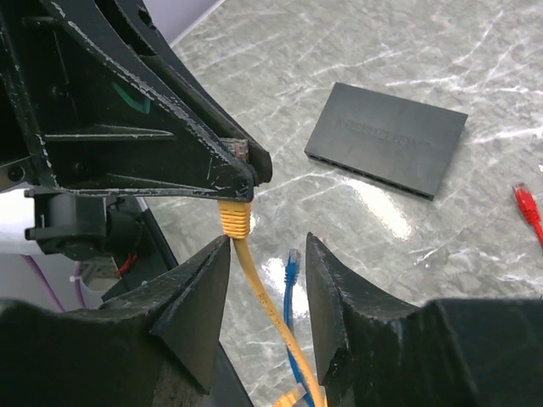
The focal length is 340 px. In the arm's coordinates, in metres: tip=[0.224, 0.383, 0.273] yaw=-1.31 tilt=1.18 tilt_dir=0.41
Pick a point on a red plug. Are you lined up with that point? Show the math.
Red plug: at (527, 203)
Going straight down, the gripper lands at: (348, 276)
Gap right in the image ≈ 0.184 m
Gap up in the image ≈ 0.068 m
Image right, in the arm's axes = (cos(yaw), sin(yaw)) = (cos(-1.31), sin(-1.31)) = (0.258, -0.966)
Image up, in the arm's axes = (-sin(yaw), cos(yaw)) = (0.966, 0.258)
Move = gap right × image right + gap up × image up = 0.184 × (0.258, -0.966) + 0.068 × (0.966, 0.258) = (0.113, -0.160) m
Goal = tip + move = (0.224, 0.383) + (0.113, -0.160) = (0.337, 0.223) m
Distance to move = √(0.113² + (-0.160)²) = 0.196 m
Lined up (within 0.02 m)? 0.196 ≥ 0.02, so no
